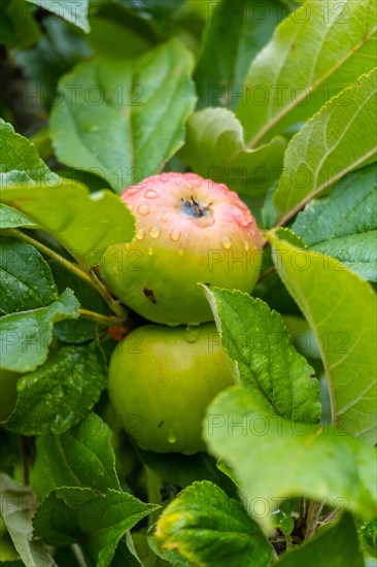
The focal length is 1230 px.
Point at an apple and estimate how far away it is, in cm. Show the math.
Pixel: (181, 247)
Edge pixels: (124, 301), (237, 196)
Apparent span = √((237 - 124)² + (301 - 196)²) = 154 px
Real span ≈ 6.6 cm
Distance = focal length · real span / apparent span = 1230 · 6.6 / 154 = 52.7 cm
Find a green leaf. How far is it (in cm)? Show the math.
Pixel: (125, 114)
Edge pixels: (61, 161), (192, 64)
Apparent span = √((192 - 61)² + (161 - 64)²) = 163 px
Real span ≈ 8.7 cm
Distance = focal length · real span / apparent span = 1230 · 8.7 / 163 = 65.7 cm
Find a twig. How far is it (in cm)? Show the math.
Pixel: (74, 270)
Edge pixels: (8, 229), (127, 310)
Apparent span = √((127 - 8)² + (310 - 229)²) = 144 px
Real span ≈ 6.4 cm
Distance = focal length · real span / apparent span = 1230 · 6.4 / 144 = 54.7 cm
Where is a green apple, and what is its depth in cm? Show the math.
Pixel: (167, 385)
Edge pixels: (145, 448), (186, 328)
Apparent span = √((186 - 145)² + (448 - 328)²) = 127 px
Real span ≈ 5.5 cm
Distance = focal length · real span / apparent span = 1230 · 5.5 / 127 = 53.3 cm
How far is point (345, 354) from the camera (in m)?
0.48
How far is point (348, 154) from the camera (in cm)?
56.0
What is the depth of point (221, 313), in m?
0.49
